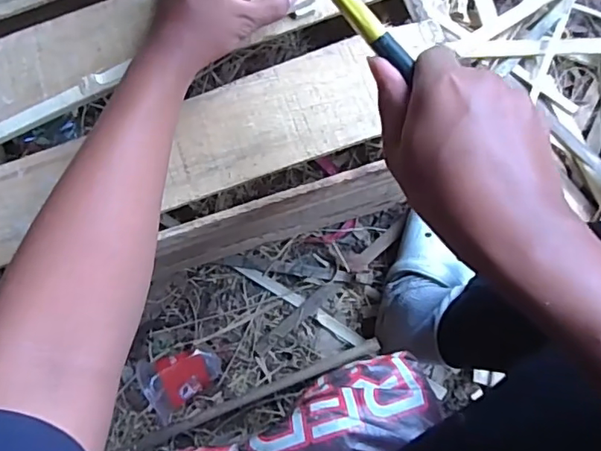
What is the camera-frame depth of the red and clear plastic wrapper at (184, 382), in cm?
74.1
